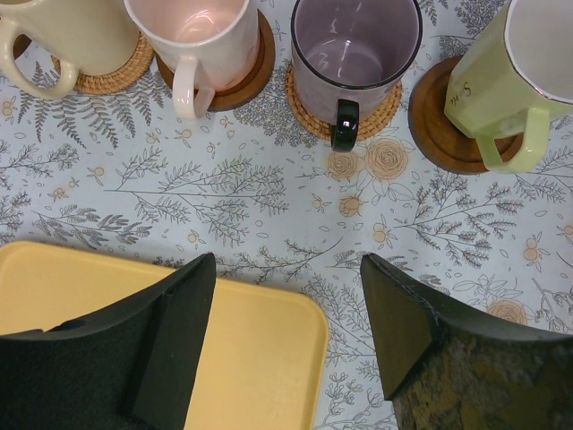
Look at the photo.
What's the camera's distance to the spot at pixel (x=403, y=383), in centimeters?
I'd say 9.7 centimetres.

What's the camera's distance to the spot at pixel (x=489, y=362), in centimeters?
I'd say 5.5 centimetres.

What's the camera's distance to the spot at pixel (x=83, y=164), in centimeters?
I'd say 32.2 centimetres.

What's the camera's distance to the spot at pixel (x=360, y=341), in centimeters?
I'd say 31.1 centimetres.

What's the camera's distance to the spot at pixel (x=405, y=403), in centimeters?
I'd say 9.6 centimetres.

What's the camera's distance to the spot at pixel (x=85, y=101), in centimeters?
I'd say 32.6 centimetres.

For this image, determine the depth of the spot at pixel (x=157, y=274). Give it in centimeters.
Its depth is about 31.1 centimetres.

